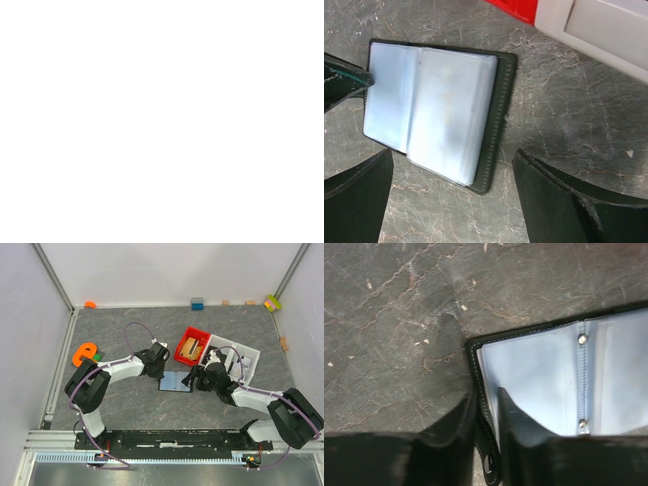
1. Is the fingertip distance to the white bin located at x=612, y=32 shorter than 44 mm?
No.
